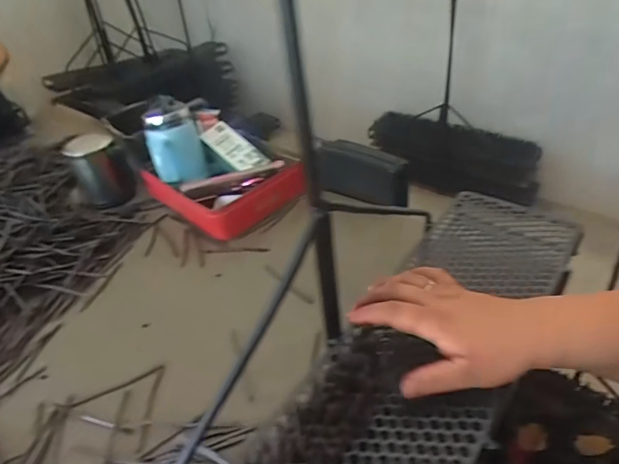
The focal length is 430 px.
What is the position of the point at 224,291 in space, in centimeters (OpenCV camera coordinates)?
(-11.4, 8.0, 58.4)

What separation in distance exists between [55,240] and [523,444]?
65.8 centimetres

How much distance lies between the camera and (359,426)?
1.115ft

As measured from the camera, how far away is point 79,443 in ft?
1.378

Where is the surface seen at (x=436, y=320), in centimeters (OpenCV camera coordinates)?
(10.3, 7.2, 35.1)

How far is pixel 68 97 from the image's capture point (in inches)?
62.57

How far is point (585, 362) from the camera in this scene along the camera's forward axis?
33.7 cm

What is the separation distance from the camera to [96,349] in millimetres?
513

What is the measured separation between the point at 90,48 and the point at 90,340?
4.950 feet

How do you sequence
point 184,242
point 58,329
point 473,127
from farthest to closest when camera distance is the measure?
point 473,127 > point 184,242 > point 58,329

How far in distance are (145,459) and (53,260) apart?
0.335 metres

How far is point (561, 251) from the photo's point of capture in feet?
1.697

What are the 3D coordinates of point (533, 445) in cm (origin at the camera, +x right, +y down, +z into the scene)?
(23.5, 22.4, 45.3)

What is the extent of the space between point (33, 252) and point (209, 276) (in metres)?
0.250

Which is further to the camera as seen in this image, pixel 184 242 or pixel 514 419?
pixel 184 242

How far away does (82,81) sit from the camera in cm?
153.4

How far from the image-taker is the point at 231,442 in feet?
1.360

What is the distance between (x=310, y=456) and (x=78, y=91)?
5.375 feet

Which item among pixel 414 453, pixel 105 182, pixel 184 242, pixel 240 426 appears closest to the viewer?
pixel 414 453

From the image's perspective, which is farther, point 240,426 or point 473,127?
point 473,127

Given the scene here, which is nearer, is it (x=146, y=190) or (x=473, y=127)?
(x=146, y=190)

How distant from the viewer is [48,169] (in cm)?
87.0

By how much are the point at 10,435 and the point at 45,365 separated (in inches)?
3.23
